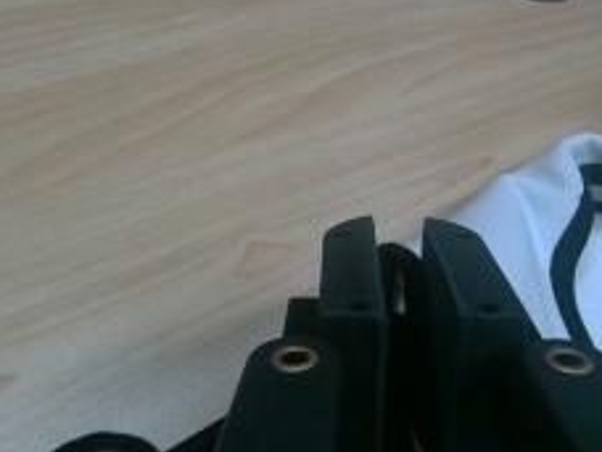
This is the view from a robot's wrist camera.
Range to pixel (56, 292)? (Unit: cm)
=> Approximately 16.3 cm.
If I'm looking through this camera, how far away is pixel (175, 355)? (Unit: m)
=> It's 0.155 m away.
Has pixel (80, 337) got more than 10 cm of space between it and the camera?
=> Yes
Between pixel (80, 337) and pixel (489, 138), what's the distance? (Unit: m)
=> It comes to 0.168 m.
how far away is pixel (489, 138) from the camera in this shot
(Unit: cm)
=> The camera is 23.0 cm from pixel (489, 138).
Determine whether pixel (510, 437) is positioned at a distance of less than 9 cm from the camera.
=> Yes
